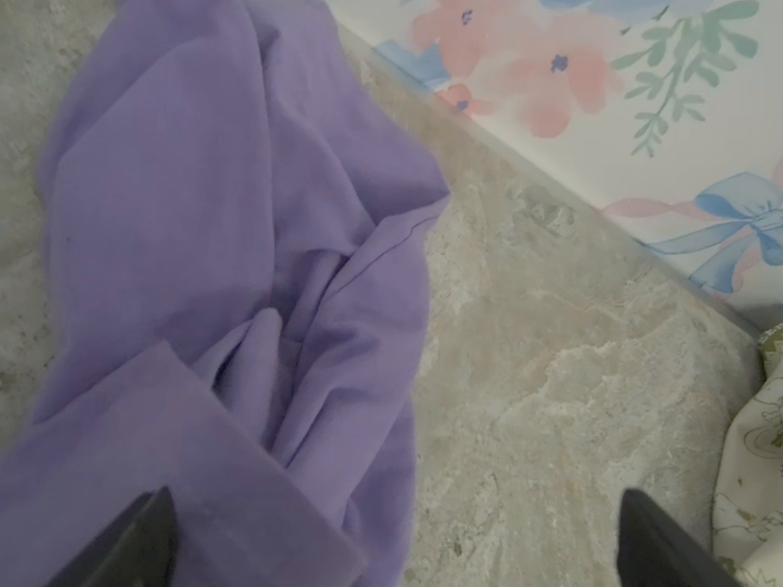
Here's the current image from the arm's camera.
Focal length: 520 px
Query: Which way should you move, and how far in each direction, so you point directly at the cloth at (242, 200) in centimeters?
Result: 5.5 cm to the left / 0.6 cm up.
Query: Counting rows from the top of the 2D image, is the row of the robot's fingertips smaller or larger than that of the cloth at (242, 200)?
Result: Larger.
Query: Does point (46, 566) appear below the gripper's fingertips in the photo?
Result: Yes.
